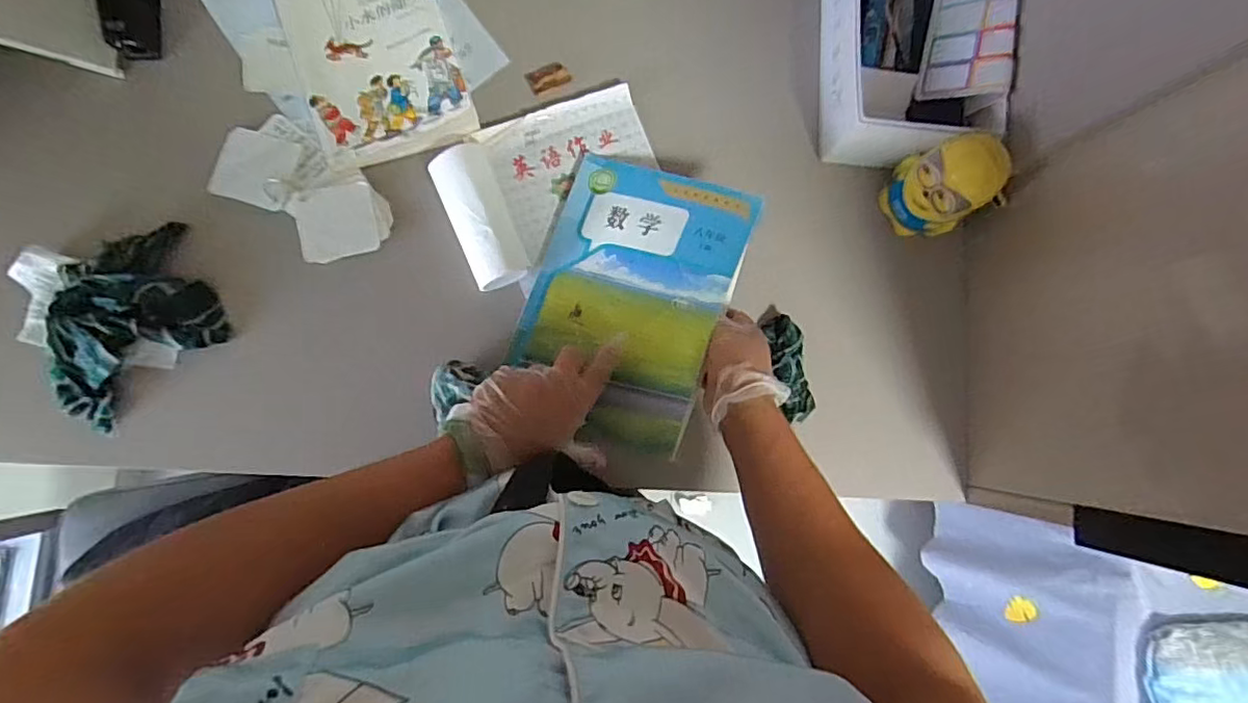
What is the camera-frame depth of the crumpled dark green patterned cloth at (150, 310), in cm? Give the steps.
Opposite edges: (49, 376), (220, 298)
True size across the view ~ 16.2 cm
Size in pixels = sqrt((220 - 49)**2 + (376 - 298)**2) = 188 px
Focal length ~ 590 px
Depth = focal length * true size / size in pixels = 590 * 16.2 / 188 = 50.8 cm
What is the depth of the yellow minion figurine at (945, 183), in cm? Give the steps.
Opposite edges: (883, 215), (1009, 152)
True size across the view ~ 13.6 cm
Size in pixels = sqrt((1009 - 883)**2 + (215 - 152)**2) = 141 px
Depth = focal length * true size / size in pixels = 590 * 13.6 / 141 = 56.9 cm
